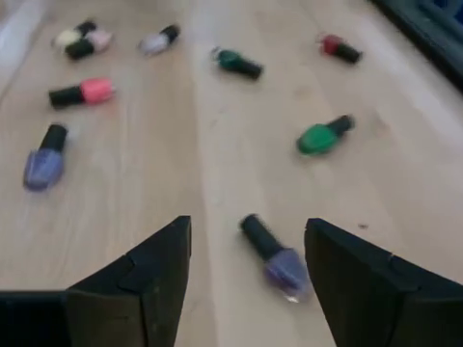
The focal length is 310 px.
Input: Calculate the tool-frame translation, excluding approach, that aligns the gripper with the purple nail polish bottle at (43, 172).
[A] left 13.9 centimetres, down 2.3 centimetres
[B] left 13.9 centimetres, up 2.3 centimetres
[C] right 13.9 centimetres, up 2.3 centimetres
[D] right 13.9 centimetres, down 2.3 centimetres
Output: A
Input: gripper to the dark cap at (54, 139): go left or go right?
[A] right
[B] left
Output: B
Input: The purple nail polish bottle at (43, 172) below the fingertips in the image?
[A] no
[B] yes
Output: A
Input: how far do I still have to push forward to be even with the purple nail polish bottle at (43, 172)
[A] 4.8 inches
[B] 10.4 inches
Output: A
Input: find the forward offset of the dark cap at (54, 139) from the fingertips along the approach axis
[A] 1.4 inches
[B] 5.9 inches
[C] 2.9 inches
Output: B
